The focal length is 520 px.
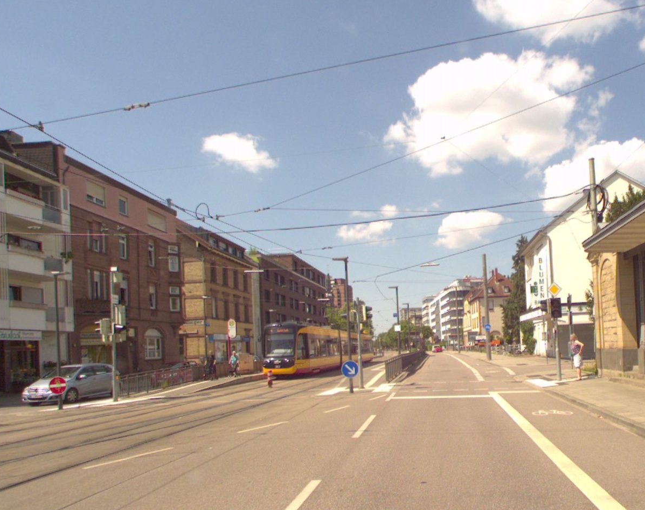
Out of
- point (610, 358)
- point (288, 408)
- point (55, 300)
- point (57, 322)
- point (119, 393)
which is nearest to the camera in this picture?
point (288, 408)

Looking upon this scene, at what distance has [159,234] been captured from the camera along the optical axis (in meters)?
48.5

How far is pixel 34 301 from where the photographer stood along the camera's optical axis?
34.1 metres

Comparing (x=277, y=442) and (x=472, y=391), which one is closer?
(x=277, y=442)

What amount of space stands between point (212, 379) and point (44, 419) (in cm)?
1271

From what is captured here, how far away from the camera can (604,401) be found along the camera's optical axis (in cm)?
1102

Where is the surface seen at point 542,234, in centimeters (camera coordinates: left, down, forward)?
(-1760, -171, 3957)

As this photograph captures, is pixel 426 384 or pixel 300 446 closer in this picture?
pixel 300 446

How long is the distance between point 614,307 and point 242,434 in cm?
1295

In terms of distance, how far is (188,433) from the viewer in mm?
11371

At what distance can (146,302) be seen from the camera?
45.2 metres

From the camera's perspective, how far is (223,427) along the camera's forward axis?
11.8 meters

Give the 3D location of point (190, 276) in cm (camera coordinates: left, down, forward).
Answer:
(1241, 255, 5644)

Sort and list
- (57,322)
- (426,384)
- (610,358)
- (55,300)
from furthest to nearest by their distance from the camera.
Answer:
(55,300), (57,322), (426,384), (610,358)

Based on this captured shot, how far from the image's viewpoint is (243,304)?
65.5m

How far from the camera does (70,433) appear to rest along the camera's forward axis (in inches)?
503

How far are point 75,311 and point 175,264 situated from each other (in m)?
13.1

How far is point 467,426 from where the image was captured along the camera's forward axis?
9.35 m

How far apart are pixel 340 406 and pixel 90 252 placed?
29928 millimetres

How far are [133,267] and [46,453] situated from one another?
35.2 meters

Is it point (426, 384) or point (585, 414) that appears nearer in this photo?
point (585, 414)

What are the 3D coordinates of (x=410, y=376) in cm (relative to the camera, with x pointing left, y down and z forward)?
(-465, 620, 2632)

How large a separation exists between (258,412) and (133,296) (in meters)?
31.7
